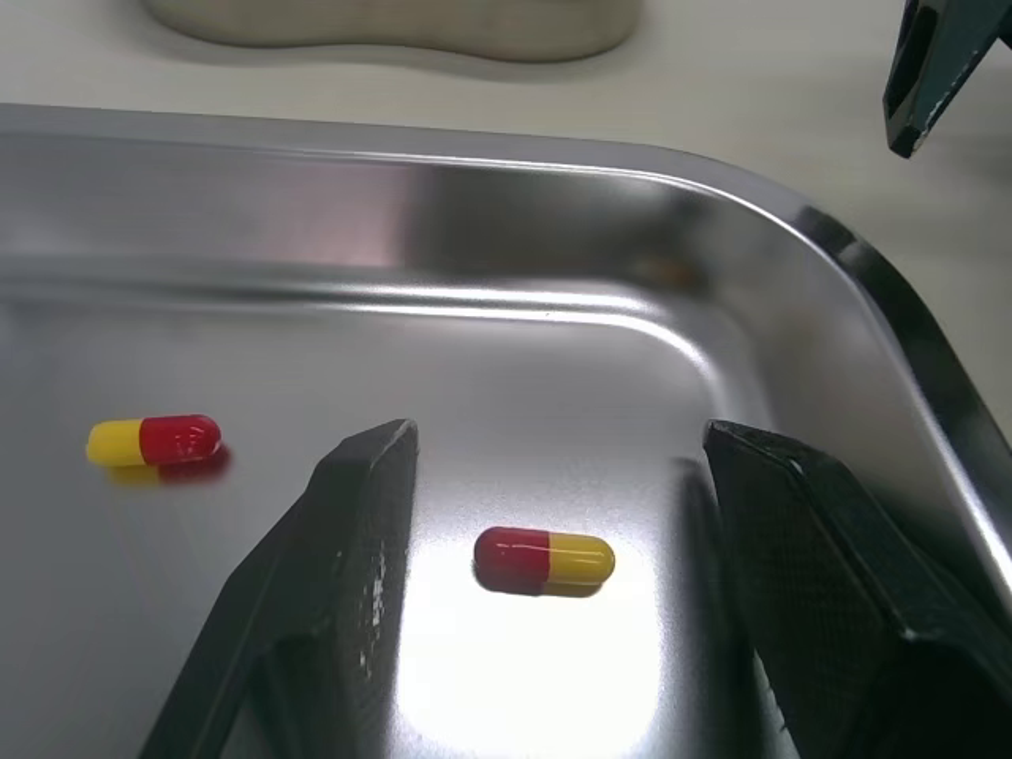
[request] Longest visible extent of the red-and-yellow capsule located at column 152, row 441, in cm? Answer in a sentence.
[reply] The true length of the red-and-yellow capsule located at column 152, row 441, not its pixel size, is 1.9 centimeters.
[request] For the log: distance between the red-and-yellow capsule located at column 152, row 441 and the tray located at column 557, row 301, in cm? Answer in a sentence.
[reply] A straight line from the red-and-yellow capsule located at column 152, row 441 to the tray located at column 557, row 301 would be 7.7 centimeters long.
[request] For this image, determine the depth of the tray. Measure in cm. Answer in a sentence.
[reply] The picture puts the tray at a depth of 12.7 centimeters.
